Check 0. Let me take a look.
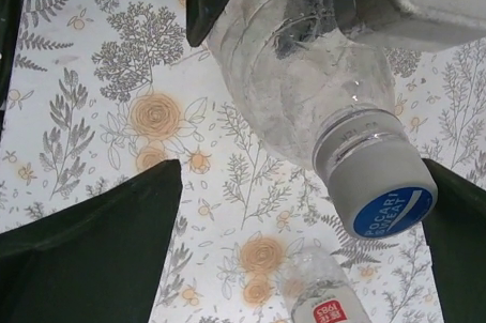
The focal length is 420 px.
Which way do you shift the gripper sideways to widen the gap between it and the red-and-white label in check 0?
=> left
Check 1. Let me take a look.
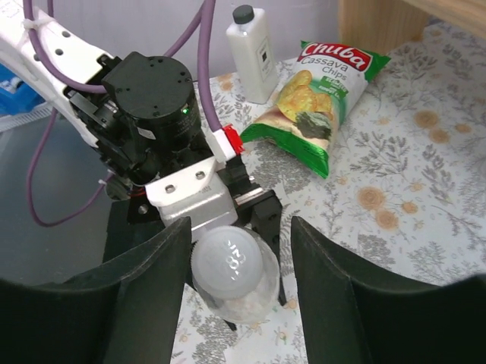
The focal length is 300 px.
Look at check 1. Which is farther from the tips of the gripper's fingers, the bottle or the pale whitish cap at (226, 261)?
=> bottle
